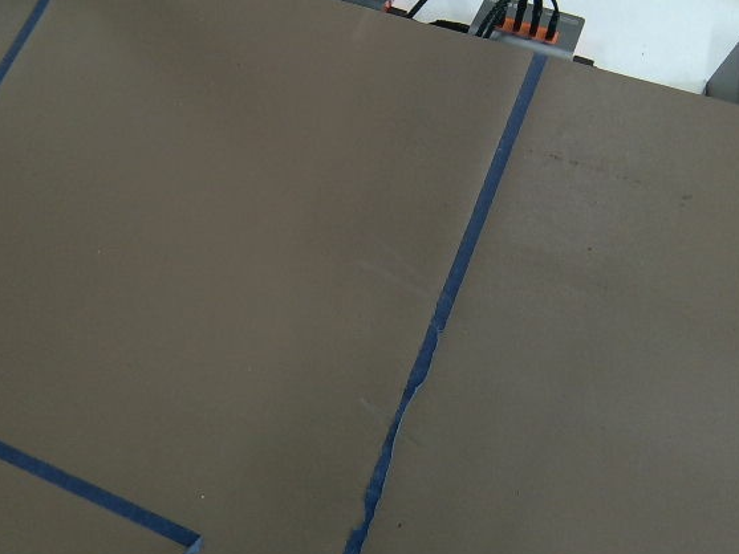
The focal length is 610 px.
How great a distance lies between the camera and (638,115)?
43.7cm

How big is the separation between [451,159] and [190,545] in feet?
1.012

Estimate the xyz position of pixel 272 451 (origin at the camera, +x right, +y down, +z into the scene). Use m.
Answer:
(-0.062, 0.112, 0.391)

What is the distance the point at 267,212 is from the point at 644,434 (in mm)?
286

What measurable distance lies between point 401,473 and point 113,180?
11.69 inches

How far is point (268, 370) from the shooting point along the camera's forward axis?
40.6 cm

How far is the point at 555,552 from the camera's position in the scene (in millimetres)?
363

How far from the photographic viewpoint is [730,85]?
1.593 feet

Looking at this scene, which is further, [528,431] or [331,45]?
[331,45]

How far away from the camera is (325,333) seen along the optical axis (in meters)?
0.410

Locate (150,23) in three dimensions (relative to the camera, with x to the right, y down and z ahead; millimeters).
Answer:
(-178, -206, 492)

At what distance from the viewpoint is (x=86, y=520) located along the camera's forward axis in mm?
388

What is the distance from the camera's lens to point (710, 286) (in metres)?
0.400

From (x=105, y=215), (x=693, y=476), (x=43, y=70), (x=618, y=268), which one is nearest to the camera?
(x=693, y=476)

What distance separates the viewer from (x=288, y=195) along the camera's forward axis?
441 mm

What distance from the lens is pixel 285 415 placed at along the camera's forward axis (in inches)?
15.64

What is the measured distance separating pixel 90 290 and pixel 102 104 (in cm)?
15.2

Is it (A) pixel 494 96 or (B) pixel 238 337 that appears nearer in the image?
(B) pixel 238 337

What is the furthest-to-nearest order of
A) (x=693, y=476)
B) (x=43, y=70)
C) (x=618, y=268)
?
(x=43, y=70) > (x=618, y=268) > (x=693, y=476)

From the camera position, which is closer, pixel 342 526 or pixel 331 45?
pixel 342 526

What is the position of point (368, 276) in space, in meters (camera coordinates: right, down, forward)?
(-0.001, 0.000, 0.420)

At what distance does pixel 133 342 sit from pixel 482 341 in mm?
237
